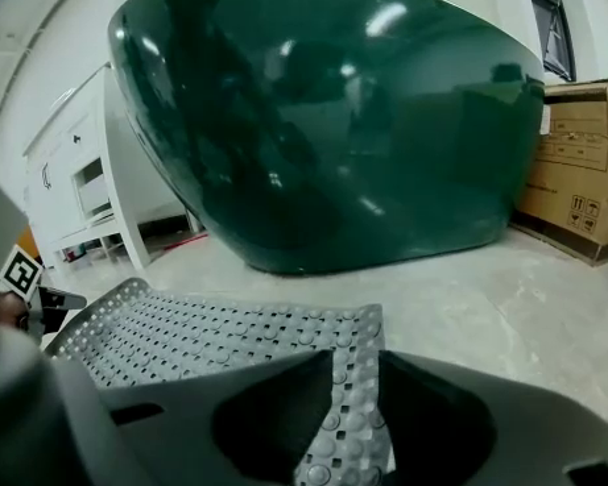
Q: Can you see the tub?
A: Yes.
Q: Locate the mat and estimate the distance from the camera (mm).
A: [194, 332], 324 mm
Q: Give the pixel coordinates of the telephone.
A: No telephone in this image.
